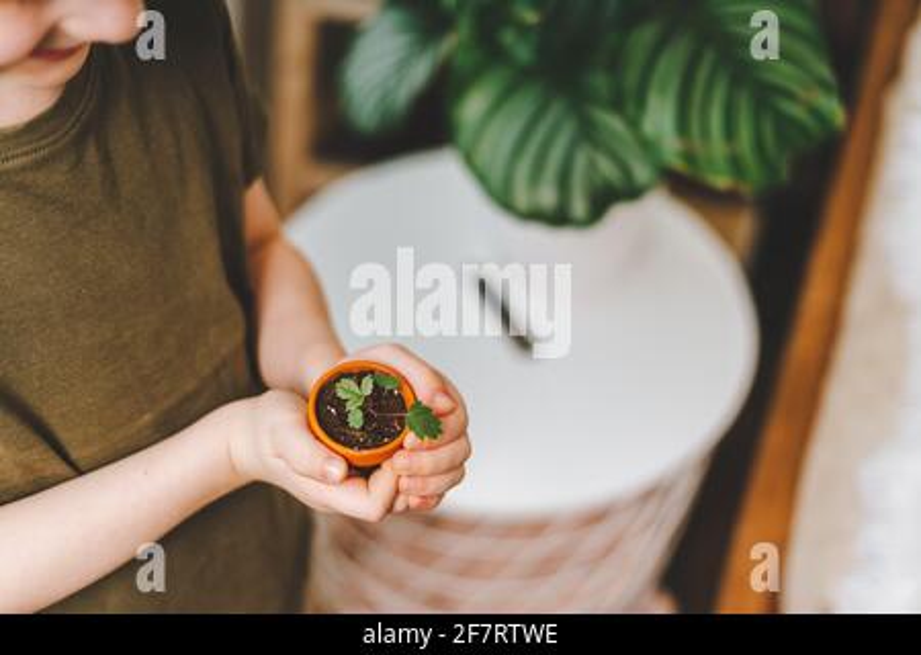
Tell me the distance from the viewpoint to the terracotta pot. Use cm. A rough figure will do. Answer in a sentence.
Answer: I'd say 81 cm.
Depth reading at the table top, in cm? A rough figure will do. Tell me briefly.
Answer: Approximately 133 cm.
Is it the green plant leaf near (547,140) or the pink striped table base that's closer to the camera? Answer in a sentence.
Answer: The closer one is the green plant leaf.
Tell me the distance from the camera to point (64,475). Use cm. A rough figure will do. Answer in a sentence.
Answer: The camera is 87 cm from point (64,475).
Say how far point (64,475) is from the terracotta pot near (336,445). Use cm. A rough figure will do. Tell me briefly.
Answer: Somewhere around 16 cm.
